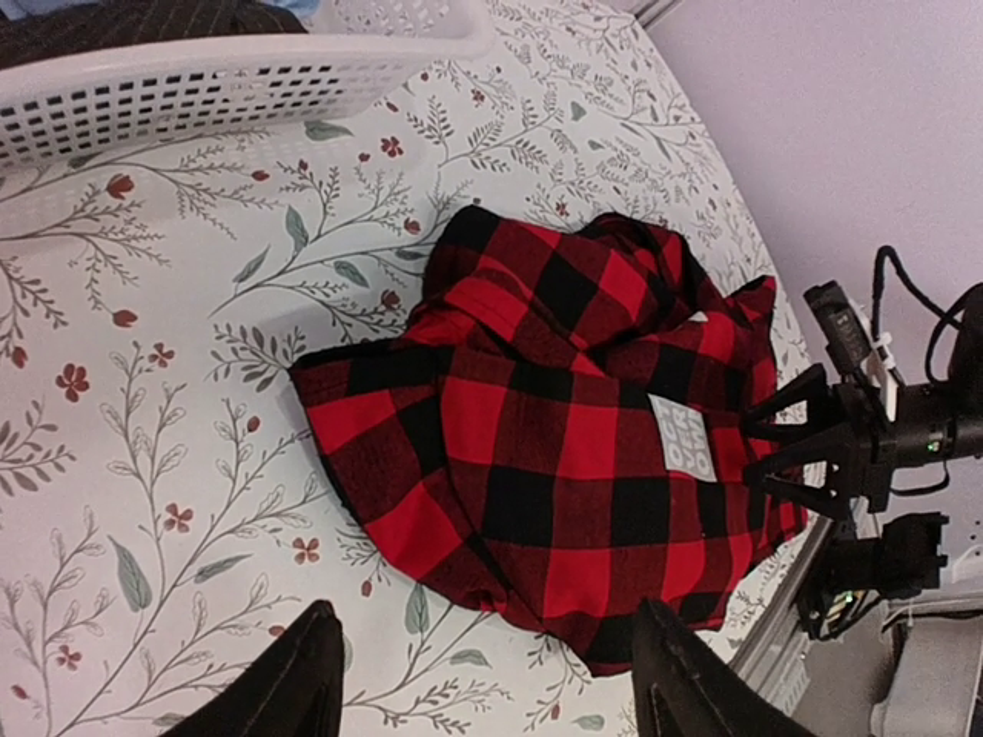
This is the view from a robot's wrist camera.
The white plastic basket at 86,103 lies ahead of the gripper tips, along the gripper axis, by 12 cm.
The approach-axis offset between the TCP and the white label at 681,423 is 21 cm.
For the fingertips to be even with the flannel at 541,453, the arm must advance 15 cm.
Relative to the end effector, the flannel at 541,453 falls on the right.
To be aimed dead at the white plastic basket at 86,103, I should move in my camera view up.
